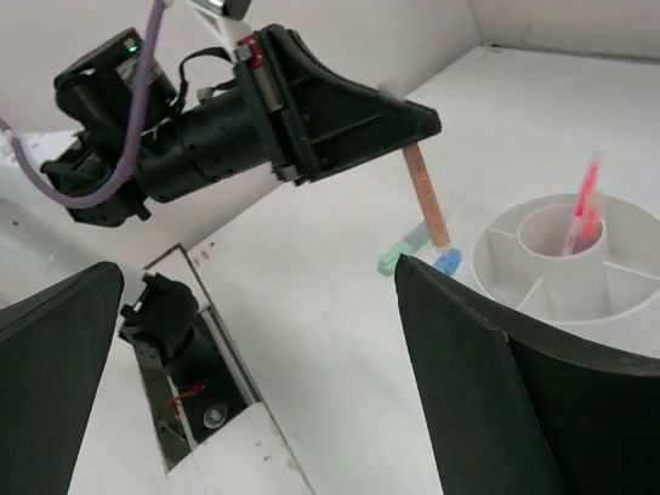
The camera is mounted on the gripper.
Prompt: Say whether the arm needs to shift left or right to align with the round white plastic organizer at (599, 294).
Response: The answer is right.

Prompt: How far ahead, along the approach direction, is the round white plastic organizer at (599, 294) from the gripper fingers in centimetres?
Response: 10.9 centimetres along the approach axis.

